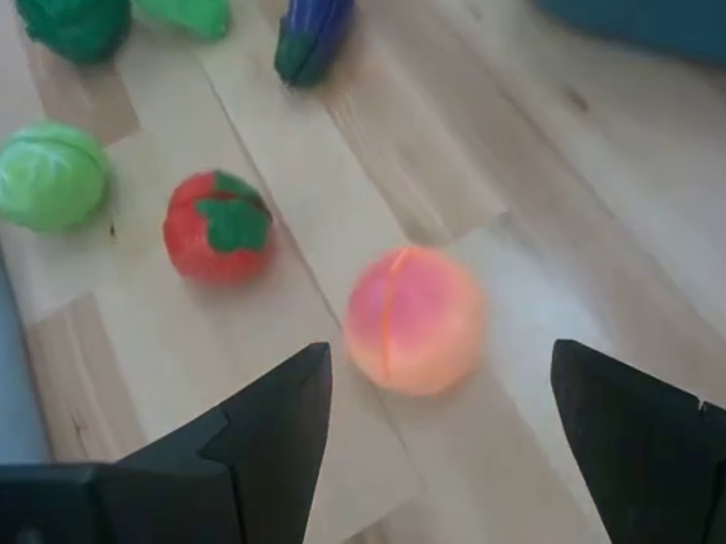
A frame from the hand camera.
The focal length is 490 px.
Report the depth value at the point at (539, 508).
1) 0.04 metres 2) 0.33 metres 3) 0.09 metres 4) 0.17 metres
Answer: 4) 0.17 metres
Which is farther from the spot the photo was taken from, the point at (720, 40) or the point at (23, 360)?
1) the point at (23, 360) 2) the point at (720, 40)
Answer: 1) the point at (23, 360)
Tell me the distance from the viewpoint to the point at (607, 487).
1) 0.12 metres 2) 0.08 metres
Answer: 2) 0.08 metres
What's the camera depth reading for the point at (607, 206)?
1) 0.38 metres 2) 0.20 metres
Answer: 2) 0.20 metres
